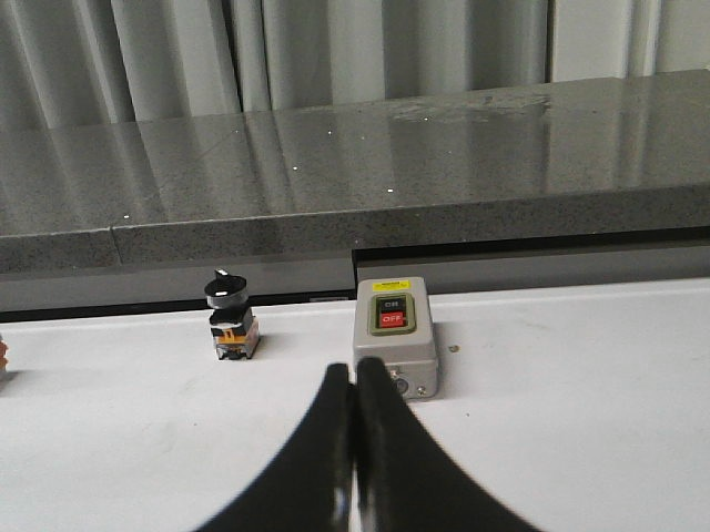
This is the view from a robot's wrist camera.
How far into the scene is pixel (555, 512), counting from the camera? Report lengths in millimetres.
Approximately 299 mm.
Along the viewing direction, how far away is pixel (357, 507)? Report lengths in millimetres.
Around 95 mm.
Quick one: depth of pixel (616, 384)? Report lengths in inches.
Roughly 15 in from the viewpoint.
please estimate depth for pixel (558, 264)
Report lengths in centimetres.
Somewhere near 51 cm.
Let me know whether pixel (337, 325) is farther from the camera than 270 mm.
yes
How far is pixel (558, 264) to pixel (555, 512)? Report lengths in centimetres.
26 cm
